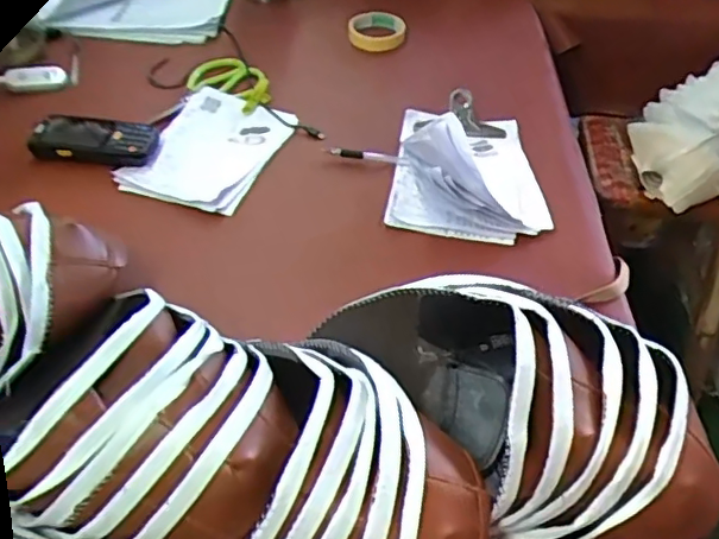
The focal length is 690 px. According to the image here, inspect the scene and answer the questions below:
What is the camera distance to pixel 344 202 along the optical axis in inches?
32.92

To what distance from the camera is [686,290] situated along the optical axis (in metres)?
1.608

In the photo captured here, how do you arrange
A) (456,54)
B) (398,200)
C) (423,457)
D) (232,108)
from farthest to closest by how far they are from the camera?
(456,54)
(232,108)
(398,200)
(423,457)

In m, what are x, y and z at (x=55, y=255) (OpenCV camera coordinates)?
(-0.276, -0.012, 0.631)

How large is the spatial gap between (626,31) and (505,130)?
47.7 centimetres

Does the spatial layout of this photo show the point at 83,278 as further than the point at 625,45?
No

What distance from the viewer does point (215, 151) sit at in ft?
3.008

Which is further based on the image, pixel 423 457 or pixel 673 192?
pixel 673 192

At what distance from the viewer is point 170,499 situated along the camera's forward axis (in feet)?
1.508

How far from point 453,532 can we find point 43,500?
0.948 ft

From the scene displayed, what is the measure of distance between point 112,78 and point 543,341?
827 mm

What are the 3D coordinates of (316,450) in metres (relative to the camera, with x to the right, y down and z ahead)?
(-0.029, 0.122, 0.469)

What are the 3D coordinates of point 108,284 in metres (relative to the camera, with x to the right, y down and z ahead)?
(-0.237, 0.014, 0.656)

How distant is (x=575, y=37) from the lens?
1198 millimetres

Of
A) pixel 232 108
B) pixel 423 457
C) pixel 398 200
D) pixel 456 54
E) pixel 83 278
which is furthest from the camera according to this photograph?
pixel 456 54

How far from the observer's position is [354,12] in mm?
1145

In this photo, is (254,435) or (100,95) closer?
(254,435)

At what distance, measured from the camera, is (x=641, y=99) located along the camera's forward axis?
1275 millimetres

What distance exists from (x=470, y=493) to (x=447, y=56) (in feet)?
2.854

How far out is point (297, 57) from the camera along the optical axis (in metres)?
1.188

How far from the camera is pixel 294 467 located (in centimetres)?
46.0

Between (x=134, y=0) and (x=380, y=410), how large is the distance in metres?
1.048

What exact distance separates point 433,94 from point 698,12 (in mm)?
488
